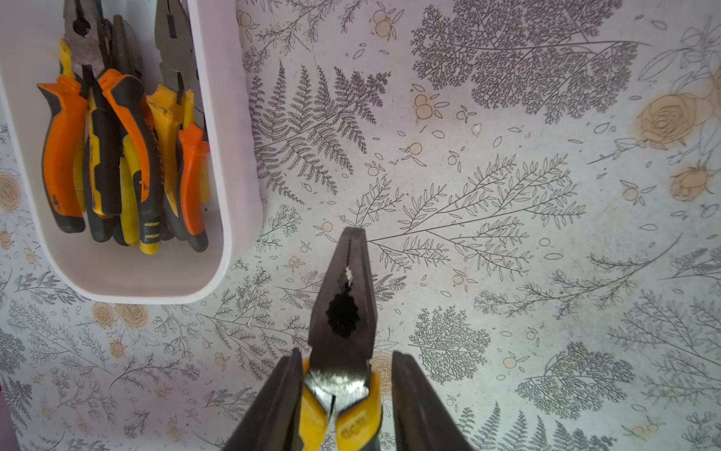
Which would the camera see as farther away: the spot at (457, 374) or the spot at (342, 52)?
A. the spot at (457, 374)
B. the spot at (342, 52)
A.
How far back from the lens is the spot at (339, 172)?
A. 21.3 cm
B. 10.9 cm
A.
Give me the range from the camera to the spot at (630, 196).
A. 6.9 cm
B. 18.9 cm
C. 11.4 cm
B.
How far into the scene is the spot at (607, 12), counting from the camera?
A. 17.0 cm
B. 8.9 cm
A.
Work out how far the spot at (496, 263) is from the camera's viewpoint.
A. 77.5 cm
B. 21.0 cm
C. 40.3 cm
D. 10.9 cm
B.
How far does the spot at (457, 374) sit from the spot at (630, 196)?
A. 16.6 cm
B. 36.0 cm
A.
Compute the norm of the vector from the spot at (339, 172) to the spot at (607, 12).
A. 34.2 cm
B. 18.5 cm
B.
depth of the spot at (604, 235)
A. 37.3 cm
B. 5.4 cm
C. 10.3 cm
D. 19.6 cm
D.
